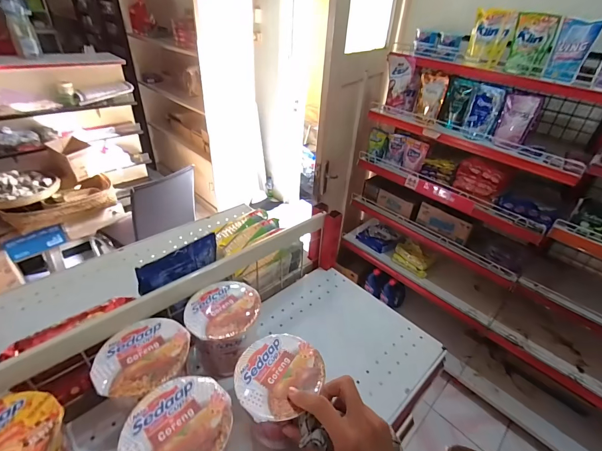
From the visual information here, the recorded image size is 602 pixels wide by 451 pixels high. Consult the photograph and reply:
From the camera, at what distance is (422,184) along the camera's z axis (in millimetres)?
1427

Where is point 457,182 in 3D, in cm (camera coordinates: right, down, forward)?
(66.0, -18.3, 131.2)

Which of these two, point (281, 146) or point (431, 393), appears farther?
point (281, 146)

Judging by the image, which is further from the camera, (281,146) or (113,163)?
(281,146)

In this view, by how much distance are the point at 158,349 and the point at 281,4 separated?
2265mm

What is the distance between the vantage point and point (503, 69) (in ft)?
3.729

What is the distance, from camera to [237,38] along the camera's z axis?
6.780ft

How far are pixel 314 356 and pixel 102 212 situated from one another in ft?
6.314

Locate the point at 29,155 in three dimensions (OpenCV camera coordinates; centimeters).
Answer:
(-164.5, -42.6, 198.7)

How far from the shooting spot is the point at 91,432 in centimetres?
43.8

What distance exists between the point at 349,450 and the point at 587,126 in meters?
1.480

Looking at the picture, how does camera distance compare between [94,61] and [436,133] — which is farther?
[94,61]

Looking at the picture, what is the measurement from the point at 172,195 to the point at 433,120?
124.7 centimetres

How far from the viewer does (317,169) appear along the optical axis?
4.631 ft

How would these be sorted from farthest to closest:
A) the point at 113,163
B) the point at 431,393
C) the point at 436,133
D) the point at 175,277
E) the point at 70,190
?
1. the point at 113,163
2. the point at 70,190
3. the point at 431,393
4. the point at 436,133
5. the point at 175,277

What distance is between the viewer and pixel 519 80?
1.261 meters

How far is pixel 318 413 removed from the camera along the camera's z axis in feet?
1.105

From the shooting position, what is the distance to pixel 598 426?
49.58 inches

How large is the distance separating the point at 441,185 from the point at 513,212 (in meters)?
0.297

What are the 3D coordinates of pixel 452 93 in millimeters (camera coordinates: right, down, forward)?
(612, -534, 1251)

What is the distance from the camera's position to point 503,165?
1.131 m

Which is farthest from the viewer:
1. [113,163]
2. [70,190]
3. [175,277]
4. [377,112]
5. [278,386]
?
[113,163]

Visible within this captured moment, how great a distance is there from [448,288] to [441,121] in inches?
37.23
